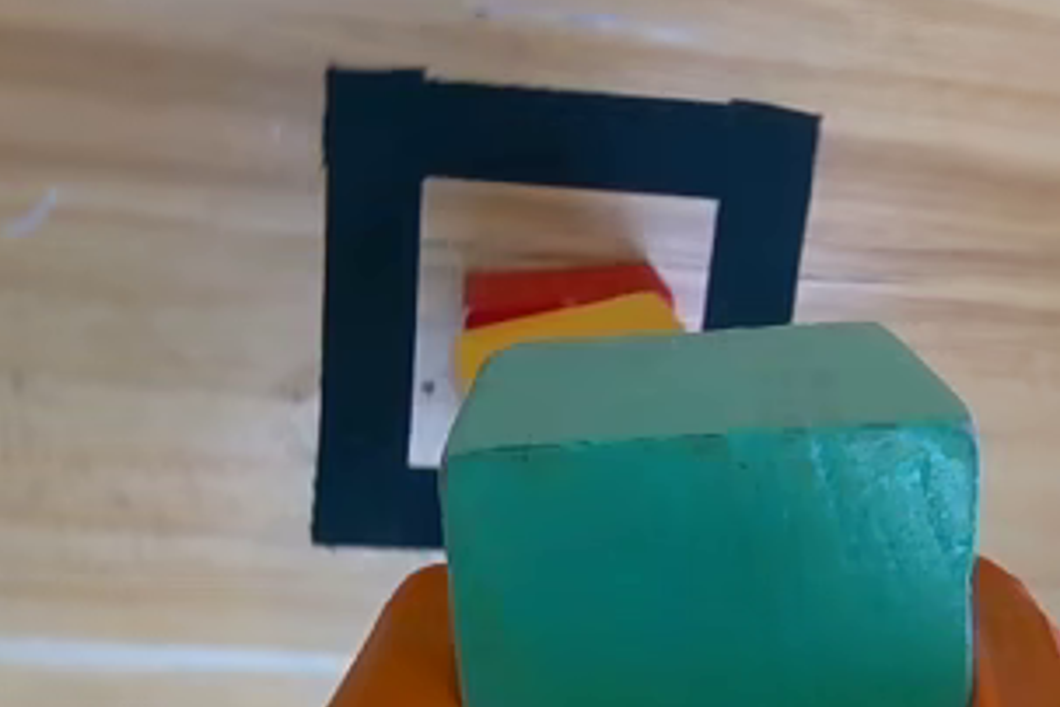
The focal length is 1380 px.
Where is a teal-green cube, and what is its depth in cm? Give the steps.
Pixel: (704, 533)
Opposite edges: (456, 628), (966, 602)
Size in pixels = √((966 − 456)² + (628 − 602)²) = 511 px
Actual size ≈ 4.2 cm
Depth = focal length × actual size / size in pixels = 1380 × 4.2 / 511 = 11.3 cm
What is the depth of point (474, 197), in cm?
28.9
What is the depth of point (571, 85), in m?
0.28
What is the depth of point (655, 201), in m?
0.29
